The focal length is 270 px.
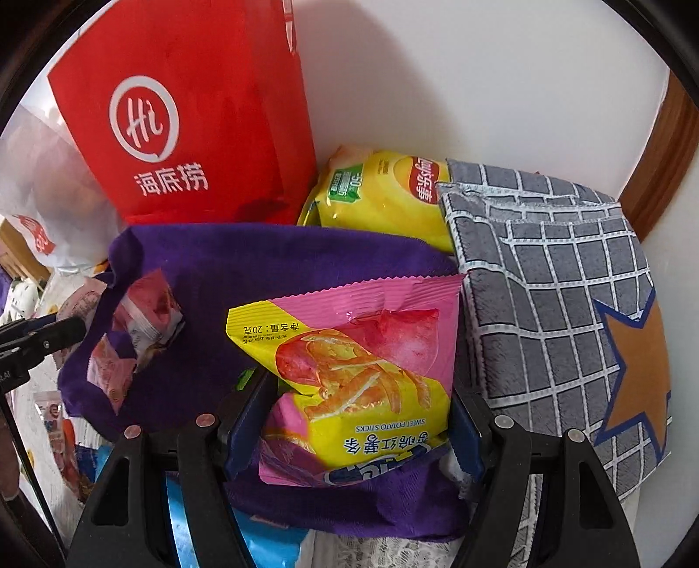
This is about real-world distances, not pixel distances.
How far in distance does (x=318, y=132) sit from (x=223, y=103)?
0.153 metres

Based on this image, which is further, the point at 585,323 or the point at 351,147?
the point at 351,147

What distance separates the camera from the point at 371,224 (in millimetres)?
217

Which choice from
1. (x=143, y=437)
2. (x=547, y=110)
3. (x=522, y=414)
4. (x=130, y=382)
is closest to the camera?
(x=143, y=437)

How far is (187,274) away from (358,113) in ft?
0.788

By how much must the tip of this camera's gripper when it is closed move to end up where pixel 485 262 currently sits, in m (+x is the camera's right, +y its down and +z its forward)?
(0.084, -0.059, 0.032)

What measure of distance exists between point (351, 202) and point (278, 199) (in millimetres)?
61

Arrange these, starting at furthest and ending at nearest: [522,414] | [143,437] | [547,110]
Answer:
[547,110] > [522,414] > [143,437]

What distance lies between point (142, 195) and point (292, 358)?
251mm

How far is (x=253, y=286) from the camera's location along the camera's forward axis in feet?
0.720

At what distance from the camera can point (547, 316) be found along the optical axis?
0.575 feet

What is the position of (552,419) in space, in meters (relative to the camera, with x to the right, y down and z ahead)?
(0.137, 0.085, 0.134)

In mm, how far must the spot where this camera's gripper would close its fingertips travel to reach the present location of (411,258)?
105

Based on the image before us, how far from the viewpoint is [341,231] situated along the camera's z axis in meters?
0.211

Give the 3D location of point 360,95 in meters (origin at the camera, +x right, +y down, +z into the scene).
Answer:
(0.005, -0.206, 0.218)

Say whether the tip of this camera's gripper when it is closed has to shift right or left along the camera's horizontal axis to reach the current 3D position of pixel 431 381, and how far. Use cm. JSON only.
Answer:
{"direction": "right", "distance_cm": 2.6}

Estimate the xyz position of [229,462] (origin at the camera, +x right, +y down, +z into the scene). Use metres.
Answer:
(-0.036, 0.048, 0.061)

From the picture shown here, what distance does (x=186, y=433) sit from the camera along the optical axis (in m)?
0.063

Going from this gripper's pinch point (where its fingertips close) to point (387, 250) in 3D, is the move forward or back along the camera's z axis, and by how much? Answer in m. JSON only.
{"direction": "forward", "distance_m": 0.077}

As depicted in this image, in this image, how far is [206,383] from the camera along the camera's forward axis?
0.177m

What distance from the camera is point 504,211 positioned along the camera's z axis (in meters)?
0.204

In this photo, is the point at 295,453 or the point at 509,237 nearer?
the point at 295,453

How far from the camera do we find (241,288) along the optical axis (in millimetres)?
219

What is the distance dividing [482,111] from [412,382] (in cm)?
28.7

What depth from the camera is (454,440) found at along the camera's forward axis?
8.3 centimetres

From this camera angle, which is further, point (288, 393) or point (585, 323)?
point (585, 323)

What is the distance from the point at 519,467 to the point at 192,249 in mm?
289
